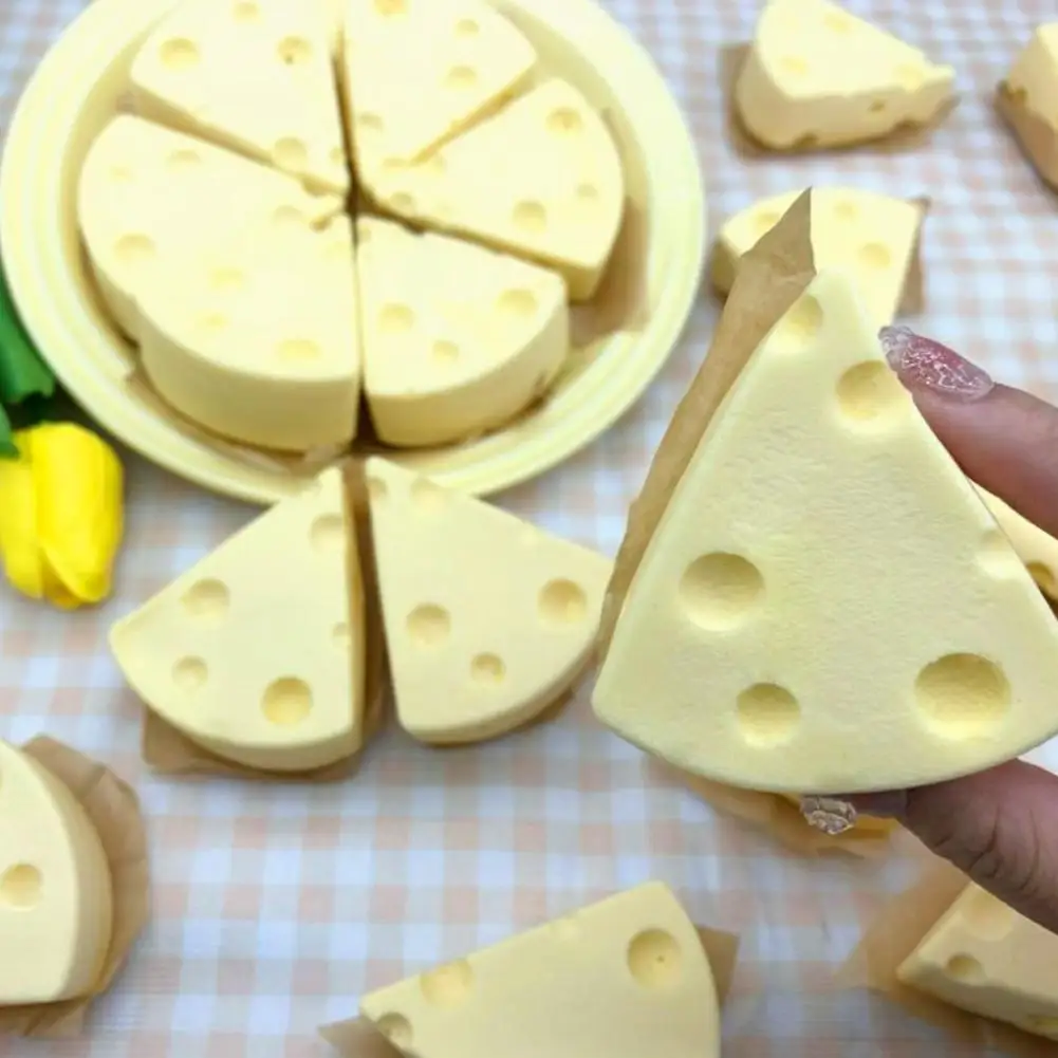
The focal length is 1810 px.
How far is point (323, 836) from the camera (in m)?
0.48
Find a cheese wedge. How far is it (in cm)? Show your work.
Position in the image: (260, 641)
Edge pixels: (207, 748), (340, 472)
Span in the image = √((340 - 207)² + (748 - 472)²) = 306 px
Actual span ≈ 8.0 cm
Distance from the camera = focal length × actual span / span in the image = 1810 × 8.0 / 306 = 47.3 cm
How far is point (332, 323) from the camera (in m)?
0.50
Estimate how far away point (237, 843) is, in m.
0.47
